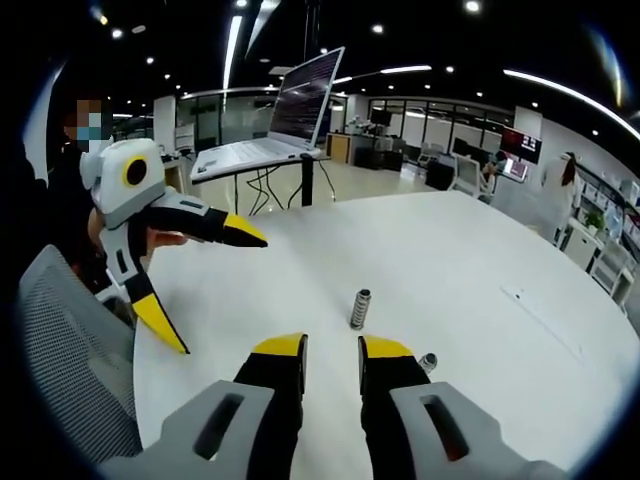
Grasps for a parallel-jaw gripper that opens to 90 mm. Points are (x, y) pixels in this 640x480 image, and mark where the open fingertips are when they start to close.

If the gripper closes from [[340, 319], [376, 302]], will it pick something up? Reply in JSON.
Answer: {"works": true}

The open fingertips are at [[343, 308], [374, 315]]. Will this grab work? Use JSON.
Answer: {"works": true}

